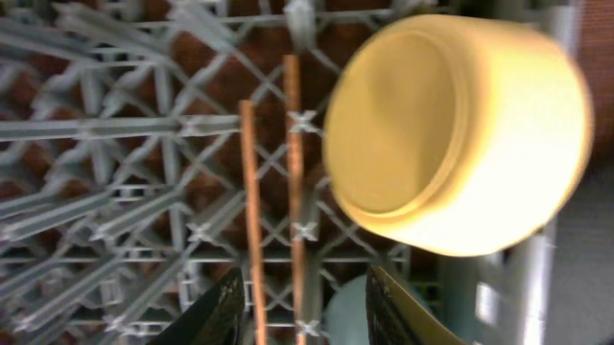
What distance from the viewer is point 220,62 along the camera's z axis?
0.733ft

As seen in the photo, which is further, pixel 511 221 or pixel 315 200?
pixel 315 200

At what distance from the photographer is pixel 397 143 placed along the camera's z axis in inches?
5.07

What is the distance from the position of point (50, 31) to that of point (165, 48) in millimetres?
71

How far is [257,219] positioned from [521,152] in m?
0.175

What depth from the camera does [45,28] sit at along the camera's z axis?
0.203 m

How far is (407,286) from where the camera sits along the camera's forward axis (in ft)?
0.741

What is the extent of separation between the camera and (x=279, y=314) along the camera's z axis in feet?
0.834

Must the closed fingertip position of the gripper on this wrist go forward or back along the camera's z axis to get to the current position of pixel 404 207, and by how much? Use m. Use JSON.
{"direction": "forward", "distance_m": 0.029}

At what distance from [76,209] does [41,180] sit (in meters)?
0.053

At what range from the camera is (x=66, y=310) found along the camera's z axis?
0.259 m

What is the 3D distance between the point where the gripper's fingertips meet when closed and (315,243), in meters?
0.150

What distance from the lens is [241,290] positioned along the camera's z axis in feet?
0.297

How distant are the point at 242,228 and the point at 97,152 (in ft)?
0.405

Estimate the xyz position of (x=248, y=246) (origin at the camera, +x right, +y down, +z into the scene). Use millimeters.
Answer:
(-46, 58, 246)

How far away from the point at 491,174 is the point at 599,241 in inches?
8.26

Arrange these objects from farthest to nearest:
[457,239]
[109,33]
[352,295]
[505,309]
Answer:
[352,295]
[109,33]
[505,309]
[457,239]

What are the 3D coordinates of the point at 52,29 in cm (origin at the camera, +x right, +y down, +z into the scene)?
(-17.1, -9.7, 20.7)

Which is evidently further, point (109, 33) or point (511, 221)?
point (109, 33)

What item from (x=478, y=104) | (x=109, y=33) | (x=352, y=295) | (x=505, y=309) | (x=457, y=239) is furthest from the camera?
(x=352, y=295)

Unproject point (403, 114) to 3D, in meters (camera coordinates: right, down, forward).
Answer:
(0.039, -0.024, 0.127)

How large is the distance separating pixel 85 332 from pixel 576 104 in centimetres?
35.7

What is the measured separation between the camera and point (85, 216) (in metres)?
0.242

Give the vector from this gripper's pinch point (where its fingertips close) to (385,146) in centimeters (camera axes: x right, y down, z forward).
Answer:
(3.4, -4.5, 3.9)

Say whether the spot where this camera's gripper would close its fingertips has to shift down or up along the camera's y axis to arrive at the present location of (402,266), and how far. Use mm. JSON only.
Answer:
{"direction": "down", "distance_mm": 37}

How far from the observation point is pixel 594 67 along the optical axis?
220mm

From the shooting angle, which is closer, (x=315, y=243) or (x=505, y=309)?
(x=505, y=309)
